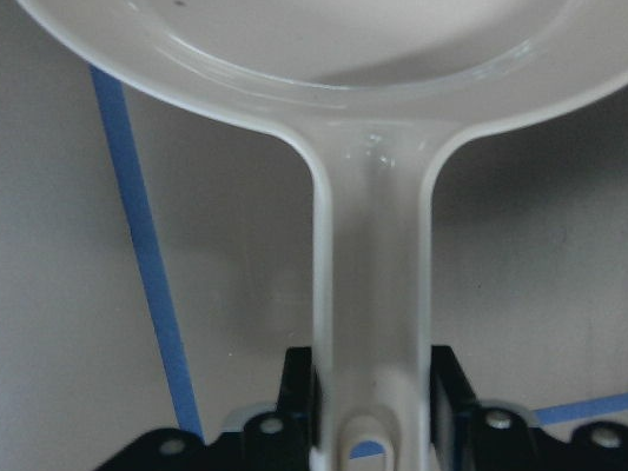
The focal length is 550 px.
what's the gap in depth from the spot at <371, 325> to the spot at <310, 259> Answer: 7.3 cm.
